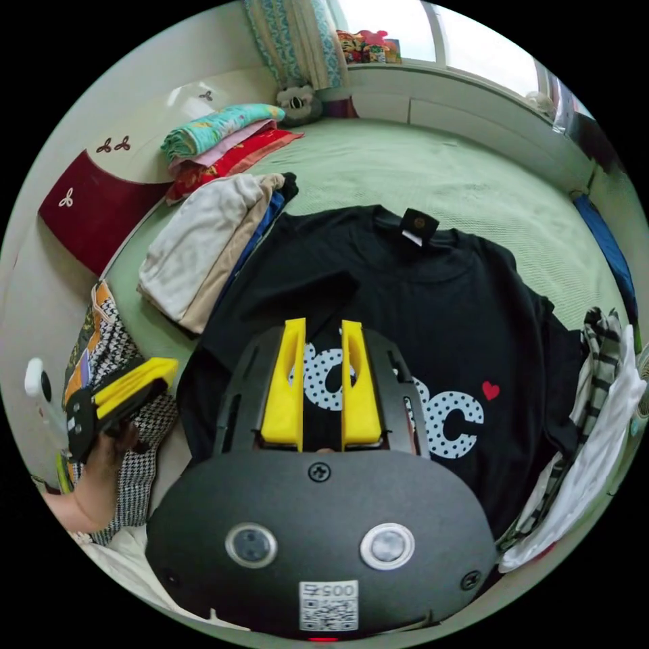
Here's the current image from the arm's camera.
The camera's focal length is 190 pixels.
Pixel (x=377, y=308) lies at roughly 26.8 centimeters from the camera.
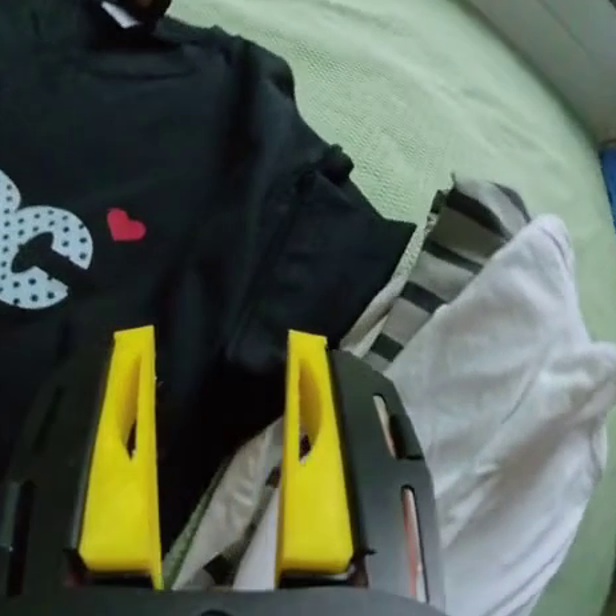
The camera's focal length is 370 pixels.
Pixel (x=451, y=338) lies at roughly 20.3 centimeters from the camera.
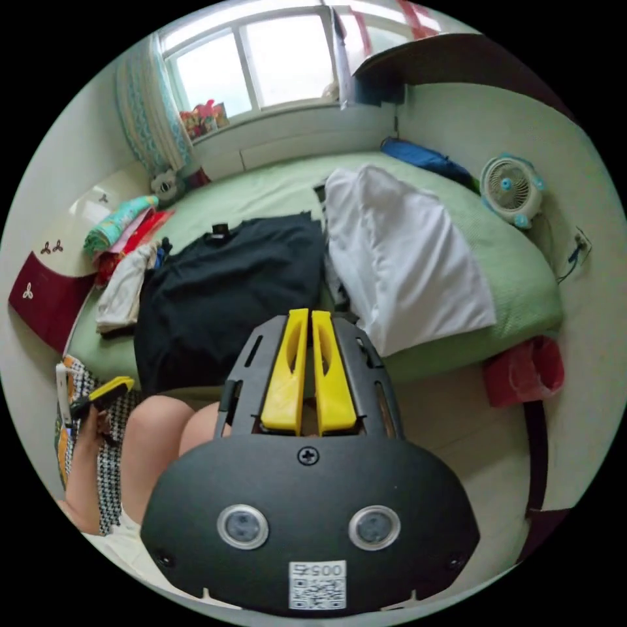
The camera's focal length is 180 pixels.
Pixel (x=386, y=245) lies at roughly 28.8 centimeters from the camera.
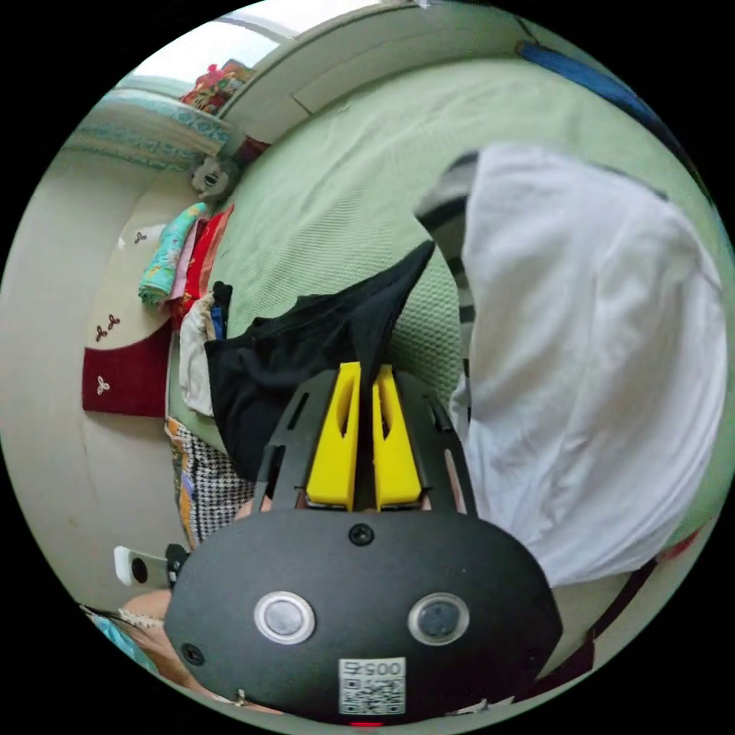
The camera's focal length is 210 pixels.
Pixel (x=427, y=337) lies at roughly 25.1 centimeters from the camera.
